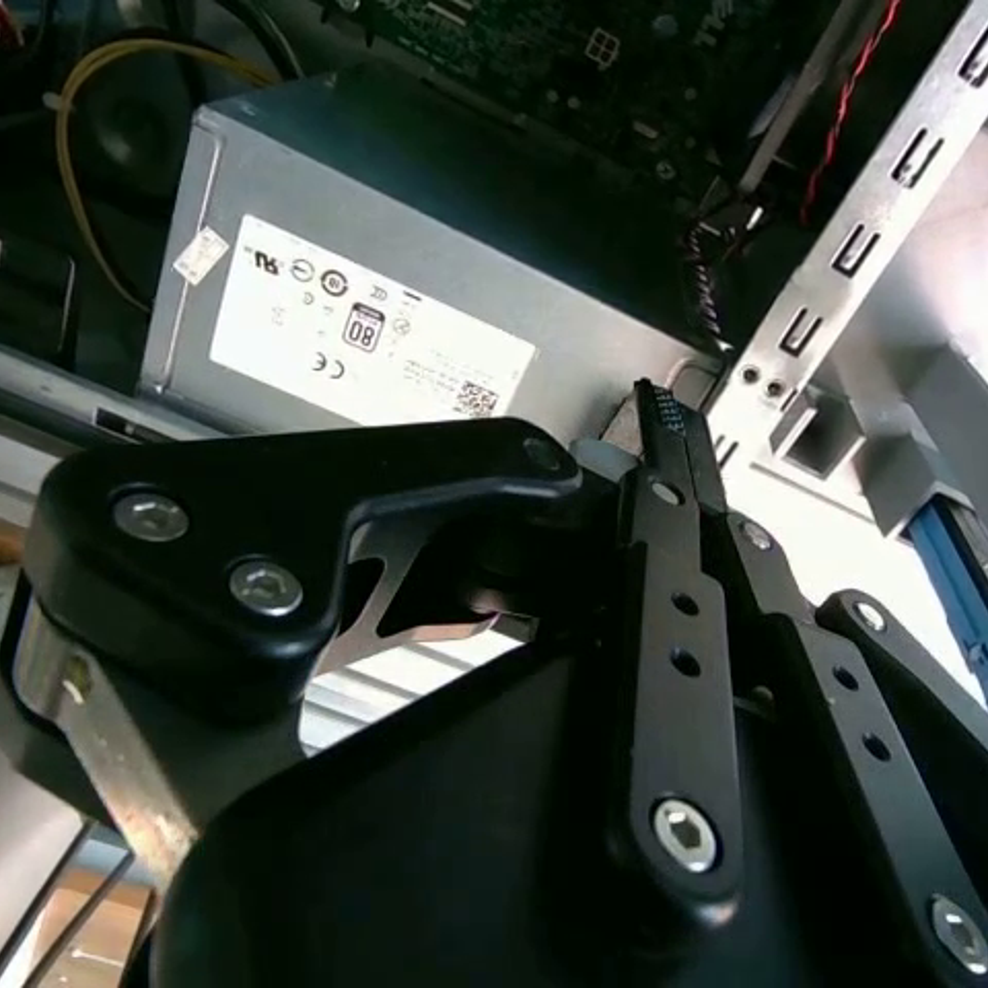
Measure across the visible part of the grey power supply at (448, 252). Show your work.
Physical span ~ 14.7 cm
Edges: (169, 245), (677, 258)
Span in pixels = sqrt((677 - 169)**2 + (258 - 245)**2) = 508 px
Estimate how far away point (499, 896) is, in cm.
6.0
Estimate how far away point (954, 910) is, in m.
0.07
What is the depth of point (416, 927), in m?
0.06
